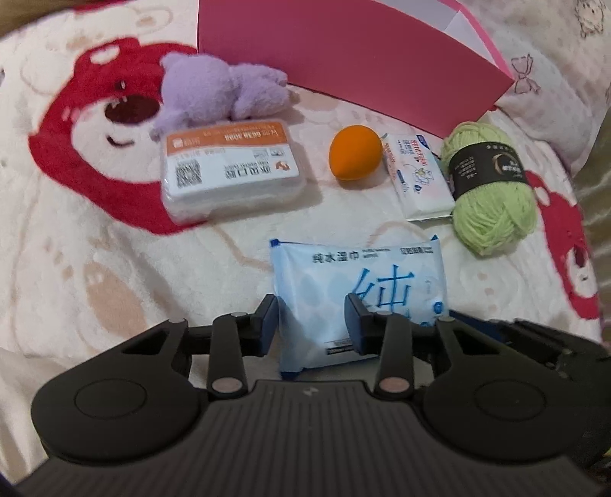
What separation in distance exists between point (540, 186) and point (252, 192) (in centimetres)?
40.3

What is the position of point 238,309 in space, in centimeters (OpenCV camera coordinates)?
(-4.0, 4.2, 15.5)

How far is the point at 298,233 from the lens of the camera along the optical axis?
18.5 cm

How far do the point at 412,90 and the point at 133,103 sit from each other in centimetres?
24.4

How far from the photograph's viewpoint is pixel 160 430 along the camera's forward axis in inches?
1.67

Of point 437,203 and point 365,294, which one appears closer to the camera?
point 365,294

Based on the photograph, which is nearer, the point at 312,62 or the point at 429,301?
the point at 429,301

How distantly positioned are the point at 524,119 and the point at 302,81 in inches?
15.24

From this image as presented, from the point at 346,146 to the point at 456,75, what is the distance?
0.127 m

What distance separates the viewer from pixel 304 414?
0.052 m

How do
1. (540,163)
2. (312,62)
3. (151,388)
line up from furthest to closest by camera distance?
1. (540,163)
2. (312,62)
3. (151,388)

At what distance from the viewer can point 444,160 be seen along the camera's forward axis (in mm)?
236

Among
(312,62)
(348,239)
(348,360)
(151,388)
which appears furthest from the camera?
(312,62)

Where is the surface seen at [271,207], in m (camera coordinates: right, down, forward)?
(-0.024, -0.019, 0.185)

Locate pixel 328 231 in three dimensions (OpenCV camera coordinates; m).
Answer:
(0.014, -0.004, 0.192)

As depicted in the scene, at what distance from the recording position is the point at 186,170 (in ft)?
0.495

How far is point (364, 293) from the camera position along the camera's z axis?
15.9 centimetres

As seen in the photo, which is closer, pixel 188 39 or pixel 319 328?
pixel 319 328

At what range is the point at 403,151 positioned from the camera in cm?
22.0

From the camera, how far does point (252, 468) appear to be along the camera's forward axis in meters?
0.037

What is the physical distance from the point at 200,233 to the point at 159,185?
0.046 metres

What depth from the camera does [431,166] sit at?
22.2cm

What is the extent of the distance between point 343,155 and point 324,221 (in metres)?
0.048
